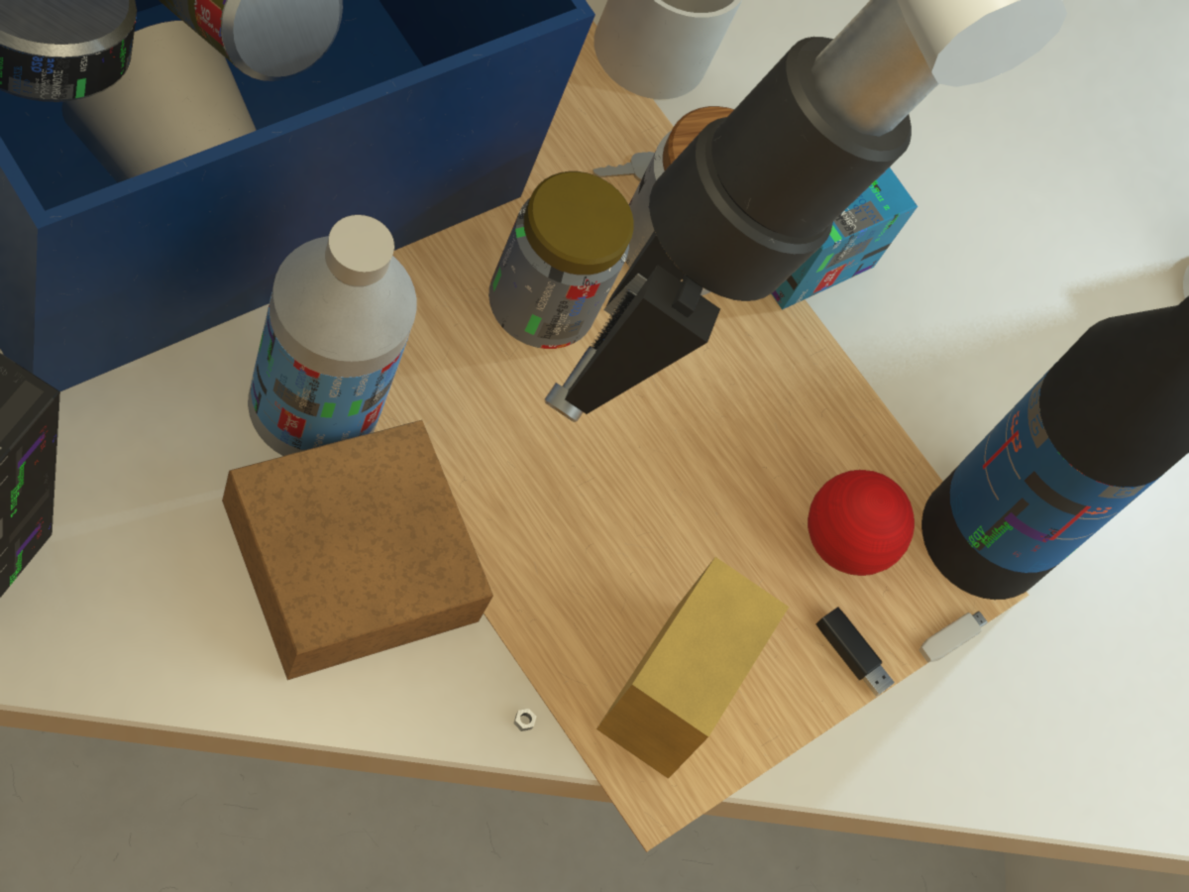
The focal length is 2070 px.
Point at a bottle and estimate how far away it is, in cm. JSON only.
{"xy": [331, 338], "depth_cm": 96.7}
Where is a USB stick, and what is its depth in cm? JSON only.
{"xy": [854, 650], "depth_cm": 109.4}
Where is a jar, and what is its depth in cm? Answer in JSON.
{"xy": [561, 260], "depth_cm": 105.7}
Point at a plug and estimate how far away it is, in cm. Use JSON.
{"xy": [952, 636], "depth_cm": 111.6}
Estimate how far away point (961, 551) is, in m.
1.115
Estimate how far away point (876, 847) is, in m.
1.726
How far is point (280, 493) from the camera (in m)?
1.020
